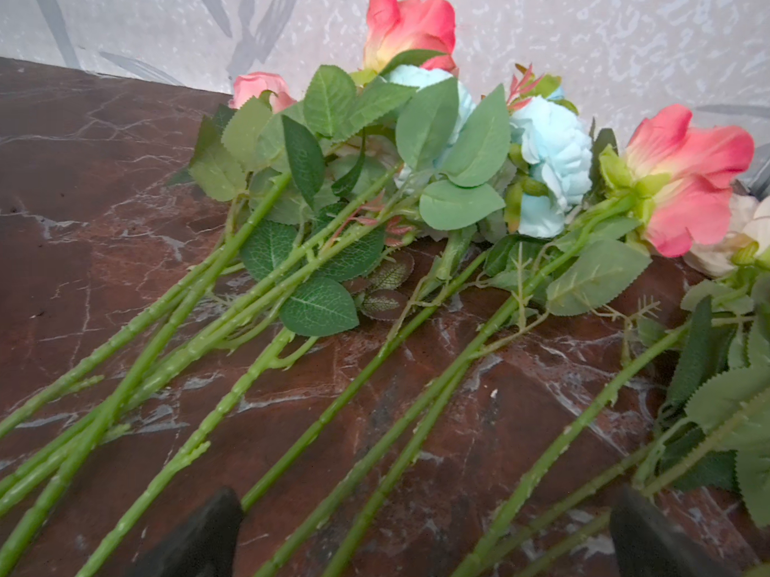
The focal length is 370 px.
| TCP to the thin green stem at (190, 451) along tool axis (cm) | 5.4 |
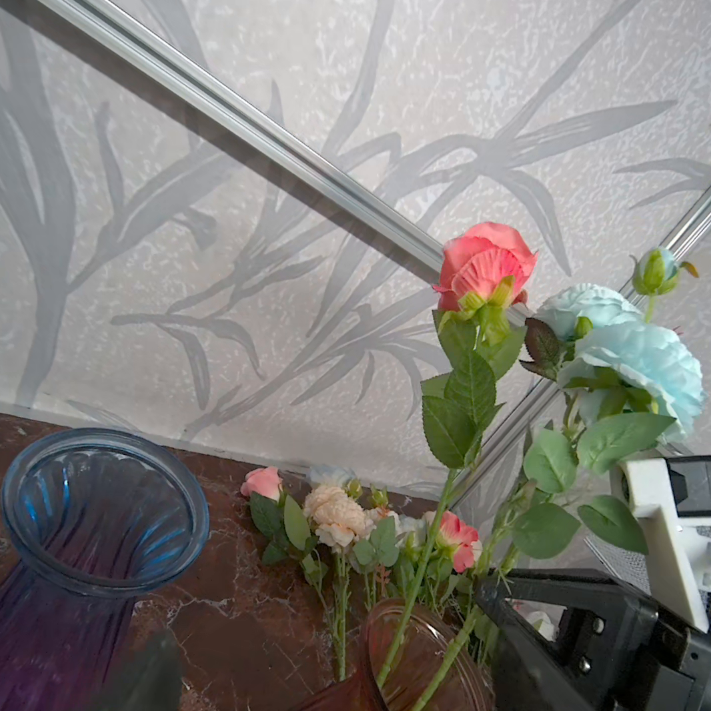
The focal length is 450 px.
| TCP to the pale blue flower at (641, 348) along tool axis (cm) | 16.7 |
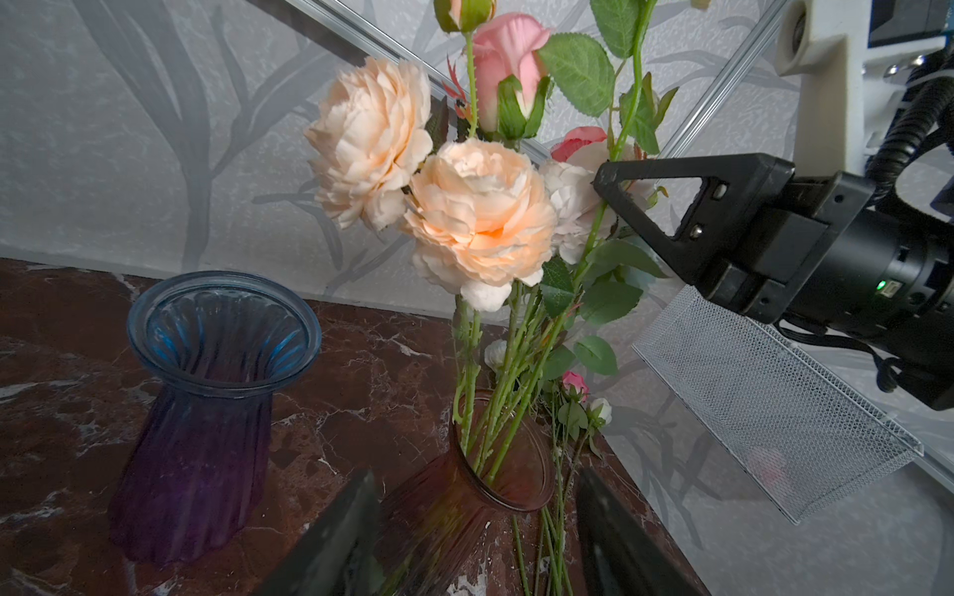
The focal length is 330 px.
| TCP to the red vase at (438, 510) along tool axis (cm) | 11.0 |
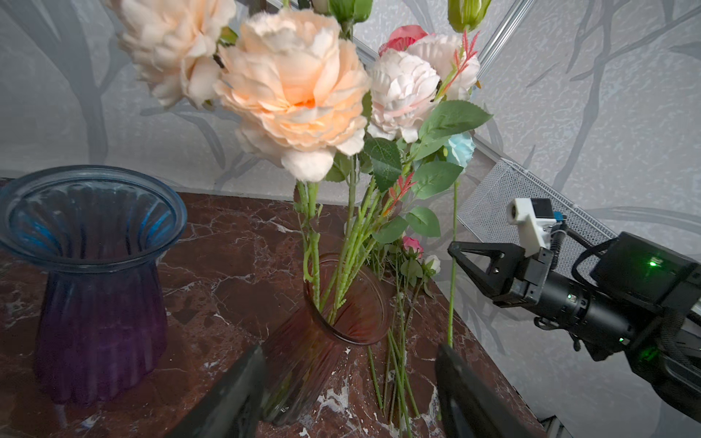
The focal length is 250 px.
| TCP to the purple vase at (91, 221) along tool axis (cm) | 11.9 |
